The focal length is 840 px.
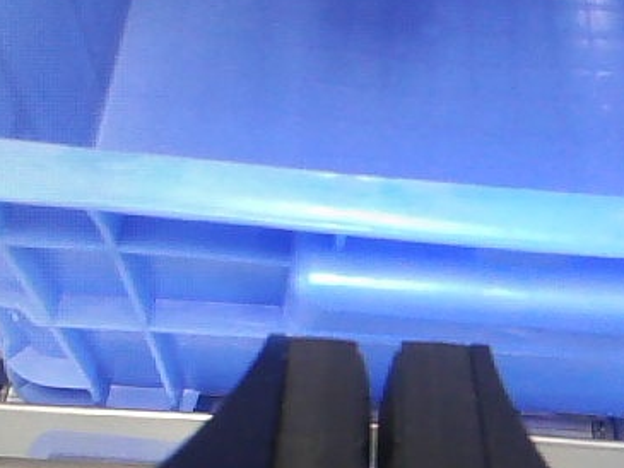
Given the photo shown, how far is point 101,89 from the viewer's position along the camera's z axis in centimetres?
38.1

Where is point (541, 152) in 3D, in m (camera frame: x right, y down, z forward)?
(0.106, -0.038, 0.384)

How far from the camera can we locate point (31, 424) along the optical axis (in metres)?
0.326

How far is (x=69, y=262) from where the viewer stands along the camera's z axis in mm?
237

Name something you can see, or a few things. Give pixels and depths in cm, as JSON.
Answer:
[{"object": "blue crate", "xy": [409, 65], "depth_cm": 40.9}]

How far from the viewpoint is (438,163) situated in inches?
14.92

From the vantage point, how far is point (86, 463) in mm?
352

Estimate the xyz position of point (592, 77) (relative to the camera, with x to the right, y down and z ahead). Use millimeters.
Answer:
(138, -77, 410)

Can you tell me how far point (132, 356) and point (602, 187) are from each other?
0.218 m

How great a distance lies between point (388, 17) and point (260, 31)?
0.066 meters

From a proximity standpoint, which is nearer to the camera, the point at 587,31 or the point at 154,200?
the point at 154,200

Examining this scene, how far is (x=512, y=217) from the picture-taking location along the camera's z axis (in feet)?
0.608

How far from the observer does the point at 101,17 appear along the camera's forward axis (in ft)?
1.228

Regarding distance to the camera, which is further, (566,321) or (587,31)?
(587,31)

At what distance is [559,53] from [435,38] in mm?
63

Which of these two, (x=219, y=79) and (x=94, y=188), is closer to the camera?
(x=94, y=188)

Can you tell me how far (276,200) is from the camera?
0.610ft

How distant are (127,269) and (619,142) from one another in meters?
0.261
